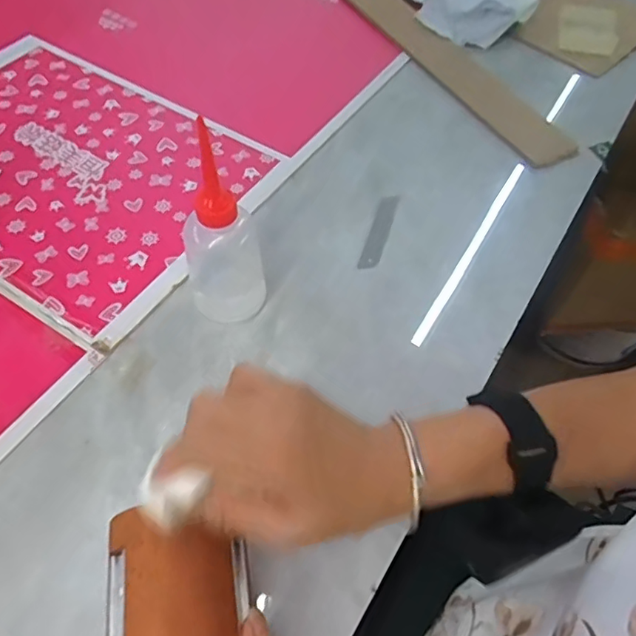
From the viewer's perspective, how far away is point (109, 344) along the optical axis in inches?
17.72

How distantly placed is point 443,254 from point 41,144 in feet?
1.44

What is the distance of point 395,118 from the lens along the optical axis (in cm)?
64.9

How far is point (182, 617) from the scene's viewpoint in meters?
0.28

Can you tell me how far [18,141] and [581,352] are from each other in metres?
1.22

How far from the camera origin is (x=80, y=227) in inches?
20.63

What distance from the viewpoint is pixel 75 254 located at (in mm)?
505

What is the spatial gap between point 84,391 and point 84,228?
17.9 cm

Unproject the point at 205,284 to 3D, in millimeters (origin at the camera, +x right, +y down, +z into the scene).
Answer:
(-92, -27, 445)

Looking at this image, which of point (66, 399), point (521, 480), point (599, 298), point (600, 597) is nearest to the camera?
point (600, 597)

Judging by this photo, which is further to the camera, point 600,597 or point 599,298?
point 599,298

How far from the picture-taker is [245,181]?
56.9 centimetres

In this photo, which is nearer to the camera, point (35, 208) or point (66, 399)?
point (66, 399)

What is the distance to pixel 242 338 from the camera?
0.46 meters

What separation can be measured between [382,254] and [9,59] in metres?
0.53

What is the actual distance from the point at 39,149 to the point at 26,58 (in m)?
0.18

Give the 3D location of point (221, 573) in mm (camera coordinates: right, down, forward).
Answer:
(-52, 138, 297)

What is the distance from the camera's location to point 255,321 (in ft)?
1.54

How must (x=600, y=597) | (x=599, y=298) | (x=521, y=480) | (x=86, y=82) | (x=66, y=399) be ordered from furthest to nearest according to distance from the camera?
(x=599, y=298) > (x=86, y=82) > (x=66, y=399) > (x=521, y=480) > (x=600, y=597)

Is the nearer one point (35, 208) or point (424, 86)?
point (35, 208)

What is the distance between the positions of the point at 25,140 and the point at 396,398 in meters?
0.48

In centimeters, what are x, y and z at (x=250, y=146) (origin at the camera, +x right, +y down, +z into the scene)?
(-7.4, -18.8, 59.8)

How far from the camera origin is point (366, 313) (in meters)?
0.48
